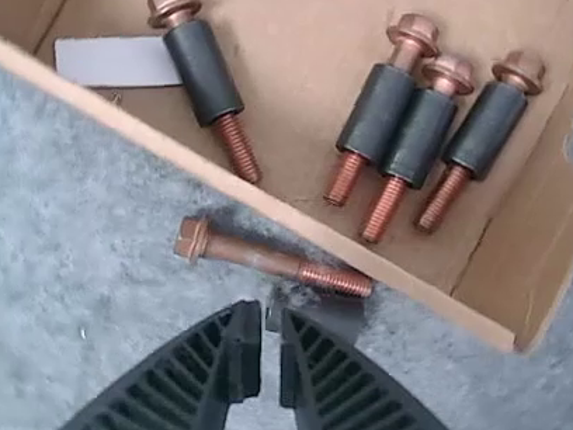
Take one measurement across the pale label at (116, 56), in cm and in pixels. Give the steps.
Real span ≈ 1.9 cm
Edge pixels: (116, 36), (118, 87)
Apparent span = sqrt((118 - 116)^2 + (87 - 36)^2) = 51 px
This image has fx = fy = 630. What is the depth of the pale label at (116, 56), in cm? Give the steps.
Distance = focal length * real span / apparent span = 630 * 1.9 / 51 = 23.5 cm
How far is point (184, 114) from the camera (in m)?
0.237
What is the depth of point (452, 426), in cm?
24.8
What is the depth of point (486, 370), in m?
0.249
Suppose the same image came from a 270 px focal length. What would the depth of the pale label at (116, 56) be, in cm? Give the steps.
Distance = focal length * real span / apparent span = 270 * 1.9 / 51 = 10.1 cm
